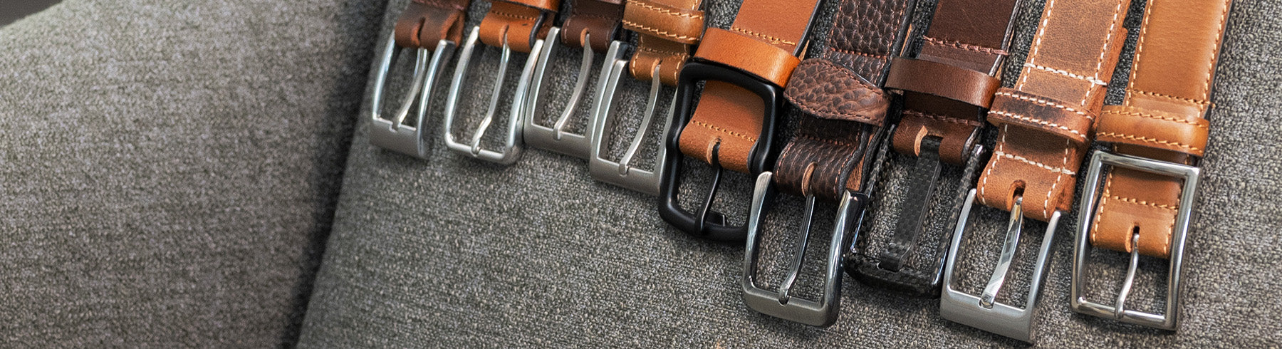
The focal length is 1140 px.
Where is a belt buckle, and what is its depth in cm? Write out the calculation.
Location: (1134, 254)
Endpoints: (1123, 321), (1144, 158)
Apparent size = √((1144 - 1123)² + (321 - 158)²) = 164 px
True size ≈ 5.6 cm
Distance = focal length · true size / apparent size = 1140 · 5.6 / 164 = 38.9 cm
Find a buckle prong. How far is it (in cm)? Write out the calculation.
Location: (1006, 254)
Endpoints: (986, 307), (1023, 198)
Apparent size = √((1023 - 986)² + (307 - 198)²) = 115 px
True size ≈ 4.1 cm
Distance = focal length · true size / apparent size = 1140 · 4.1 / 115 = 40.6 cm
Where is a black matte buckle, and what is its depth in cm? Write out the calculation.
Location: (673, 161)
Endpoints: (692, 233), (735, 68)
Apparent size = √((735 - 692)² + (233 - 68)²) = 171 px
True size ≈ 6.8 cm
Distance = focal length · true size / apparent size = 1140 · 6.8 / 171 = 45.3 cm
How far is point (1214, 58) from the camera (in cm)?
38.2
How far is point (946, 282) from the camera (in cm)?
41.0
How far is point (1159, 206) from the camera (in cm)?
38.4
